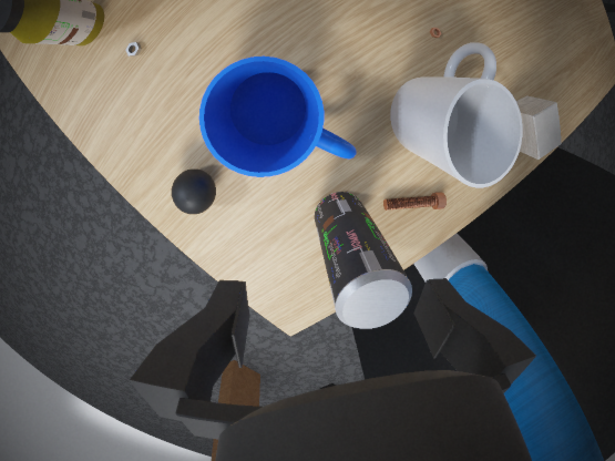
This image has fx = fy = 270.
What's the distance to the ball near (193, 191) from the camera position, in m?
roughly 0.210 metres

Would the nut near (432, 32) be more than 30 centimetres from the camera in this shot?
no

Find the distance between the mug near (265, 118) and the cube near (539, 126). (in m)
roughly 0.281 metres

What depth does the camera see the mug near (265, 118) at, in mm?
roughly 221 millimetres

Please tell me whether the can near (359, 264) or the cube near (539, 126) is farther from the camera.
the cube

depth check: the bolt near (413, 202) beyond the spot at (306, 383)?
no

